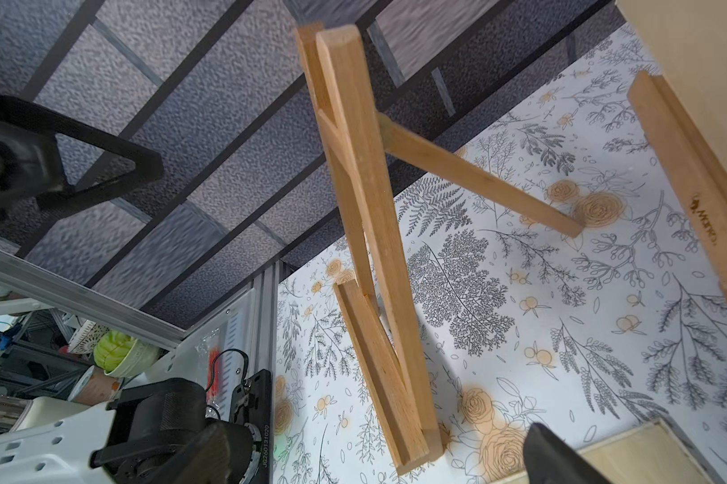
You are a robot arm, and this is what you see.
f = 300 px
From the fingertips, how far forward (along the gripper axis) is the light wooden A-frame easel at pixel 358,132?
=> Approximately 7.3 centimetres.
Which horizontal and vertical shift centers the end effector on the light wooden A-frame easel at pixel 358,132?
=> Jog 0.7 centimetres left and 8.0 centimetres up.
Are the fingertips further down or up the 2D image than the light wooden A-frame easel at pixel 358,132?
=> The fingertips are further down in the 2D image.
